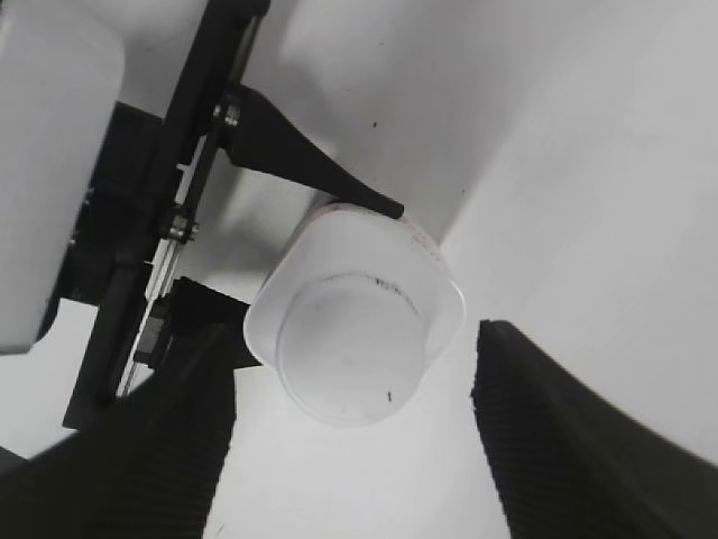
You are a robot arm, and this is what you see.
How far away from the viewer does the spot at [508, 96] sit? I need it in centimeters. It's roughly 24.0 centimeters from the lens.
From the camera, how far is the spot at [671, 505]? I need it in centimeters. The spot at [671, 505] sits about 6.0 centimeters away.
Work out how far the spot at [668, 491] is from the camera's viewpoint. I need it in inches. 2.5 inches.
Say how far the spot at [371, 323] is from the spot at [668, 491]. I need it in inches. 3.4 inches
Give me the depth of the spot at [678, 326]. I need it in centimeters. It's about 26.5 centimeters away.
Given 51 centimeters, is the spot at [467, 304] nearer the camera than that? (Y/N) Y
